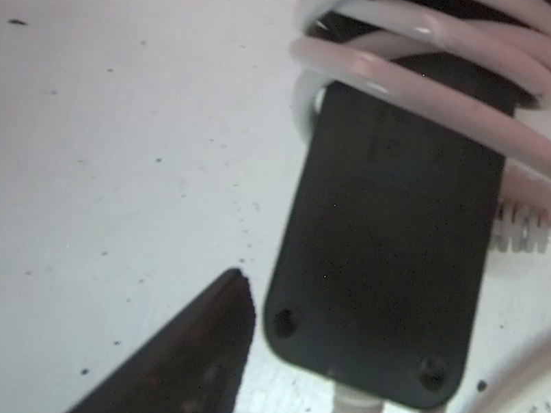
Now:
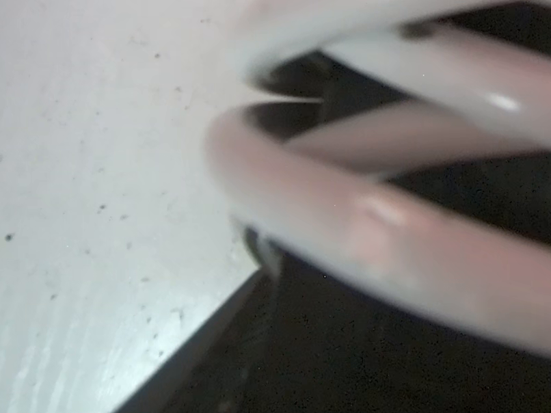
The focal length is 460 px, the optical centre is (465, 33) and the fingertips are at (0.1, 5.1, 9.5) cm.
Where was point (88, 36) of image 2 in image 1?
[204, 37]
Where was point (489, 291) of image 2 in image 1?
[405, 90]
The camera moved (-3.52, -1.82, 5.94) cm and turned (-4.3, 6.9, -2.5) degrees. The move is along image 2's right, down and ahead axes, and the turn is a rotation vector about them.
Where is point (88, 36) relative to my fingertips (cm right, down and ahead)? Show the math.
In image 1: (204, 37)
Lens distortion: small
Corrected for the turn = (204, 37) rotated by (4.3, -6.9, 2.5) degrees = (125, -12)
Disparity in y = -12 − 36 = -48 px
Pixels from centre = -12 − 33 = -45 px
Depth = (focal length × move down − pixels from centre × move ahead) ÷ disparity = (460 × (-1.82) − (-45) × 5.94) ÷ (-48) = (-837.2 − (-267.3)) ÷ (-48) = -569.9 ÷ (-48) = 11.9 cm
Right of the camera = (x − centre x) × depth ÷ focal length = (88 − 465) × 11.9 ÷ 460 = -9.8 cm
Down from the camera = (y − centre y) × depth ÷ focal length = (36 − 33) × 11.9 ÷ 460 = 0.1 cm
Offset = (right, down, depth) − fingertips = (-9.8, 0.1, 11.9) − (0.1, 5.1, 9.5) = (-9.9, -5.0, 2.4) cm
Would the fingertips close on that exact spot? no
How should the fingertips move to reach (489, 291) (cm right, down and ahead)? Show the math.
In image 1: (405, 90)
Lens distortion: small
Corrected for the turn = (405, 90) rotated by (4.3, -6.9, 2.5) degrees = (346, 52)
Disparity in y = 52 − 291 = -239 px
Pixels from centre = 52 − 33 = 19 px
Depth = (focal length × move down − pixels from centre × move ahead) ÷ disparity = (460 × (-1.82) − 19 × 5.94) ÷ (-239) = (-837.2 − 112.86) ÷ (-239) = -950.06 ÷ (-239) = 4.0 cm
Right of the camera = (x − centre x) × depth ÷ focal length = (489 − 465) × 4.0 ÷ 460 = 0.2 cm
Down from the camera = (y − centre y) × depth ÷ focal length = (291 − 33) × 4.0 ÷ 460 = 2.2 cm
Offset = (right, down, depth) − fingertips = (0.2, 2.2, 4.0) − (0.1, 5.1, 9.5) = (0.1, -2.9, -5.5) cm
Would the fingertips close on that exact spot? no
